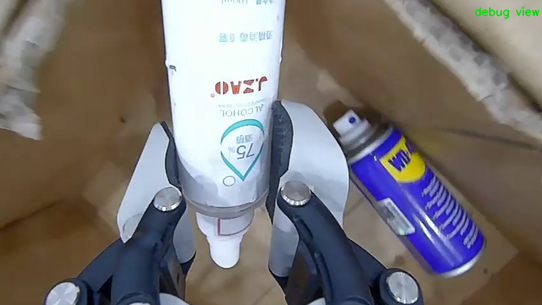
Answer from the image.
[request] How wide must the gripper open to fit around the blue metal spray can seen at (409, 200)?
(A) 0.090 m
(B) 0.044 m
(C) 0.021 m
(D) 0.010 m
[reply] B
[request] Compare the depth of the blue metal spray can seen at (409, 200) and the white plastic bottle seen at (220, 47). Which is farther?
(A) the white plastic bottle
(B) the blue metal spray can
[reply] B
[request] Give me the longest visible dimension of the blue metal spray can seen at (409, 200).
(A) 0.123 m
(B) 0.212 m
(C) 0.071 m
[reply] A
